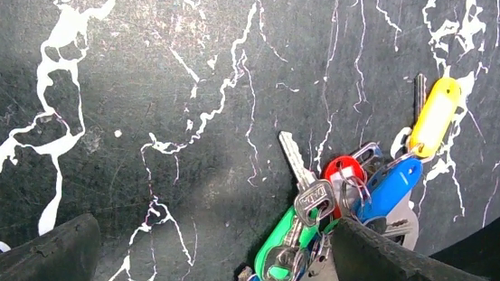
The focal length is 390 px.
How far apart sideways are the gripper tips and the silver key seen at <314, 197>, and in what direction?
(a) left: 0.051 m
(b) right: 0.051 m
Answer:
b
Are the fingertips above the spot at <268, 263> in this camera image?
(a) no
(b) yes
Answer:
b
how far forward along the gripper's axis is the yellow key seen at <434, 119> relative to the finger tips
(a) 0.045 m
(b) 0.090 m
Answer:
b
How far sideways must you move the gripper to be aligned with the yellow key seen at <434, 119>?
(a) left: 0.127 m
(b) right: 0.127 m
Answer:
b
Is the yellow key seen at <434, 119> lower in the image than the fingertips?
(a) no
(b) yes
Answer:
a
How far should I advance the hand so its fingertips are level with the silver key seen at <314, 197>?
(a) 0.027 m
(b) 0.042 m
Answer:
b
